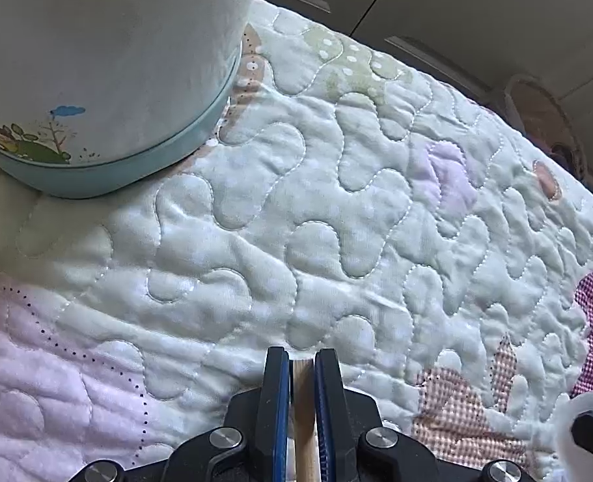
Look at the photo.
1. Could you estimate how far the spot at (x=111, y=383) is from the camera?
Looks like 11.2 centimetres.
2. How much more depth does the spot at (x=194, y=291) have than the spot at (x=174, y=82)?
The spot at (x=194, y=291) is farther by 3.3 centimetres.
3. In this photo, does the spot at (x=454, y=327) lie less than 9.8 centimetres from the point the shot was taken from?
no
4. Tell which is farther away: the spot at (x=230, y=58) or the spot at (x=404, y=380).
The spot at (x=404, y=380), I'd say.
